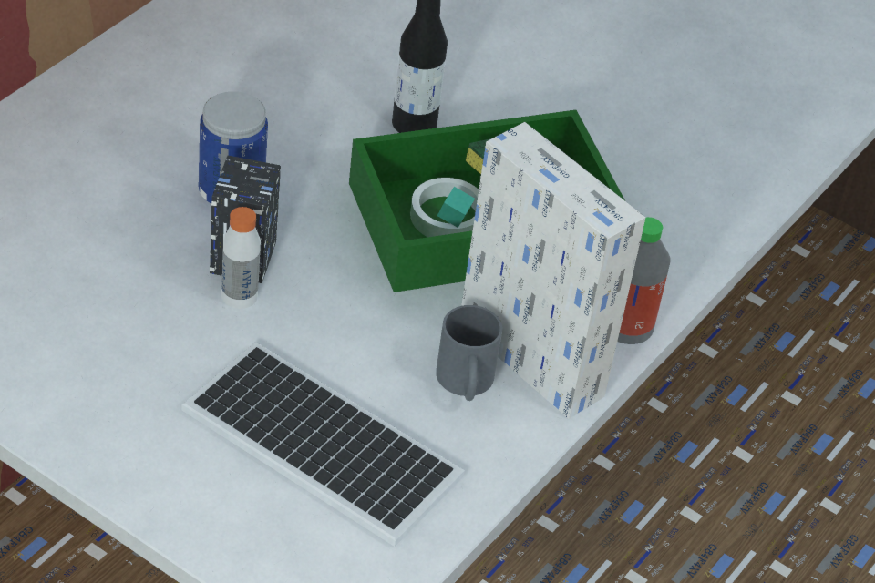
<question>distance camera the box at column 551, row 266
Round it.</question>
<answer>232 cm.</answer>
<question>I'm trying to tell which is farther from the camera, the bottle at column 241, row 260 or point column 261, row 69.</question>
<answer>Point column 261, row 69.</answer>
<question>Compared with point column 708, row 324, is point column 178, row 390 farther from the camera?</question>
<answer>No.</answer>
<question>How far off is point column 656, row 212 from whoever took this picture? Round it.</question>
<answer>269 cm.</answer>
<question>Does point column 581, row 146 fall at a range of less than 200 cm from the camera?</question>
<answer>No.</answer>
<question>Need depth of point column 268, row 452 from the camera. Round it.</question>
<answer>233 cm.</answer>
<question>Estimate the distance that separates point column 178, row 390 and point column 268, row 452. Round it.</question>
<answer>15 cm.</answer>
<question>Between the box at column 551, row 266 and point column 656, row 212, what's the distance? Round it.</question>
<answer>41 cm.</answer>
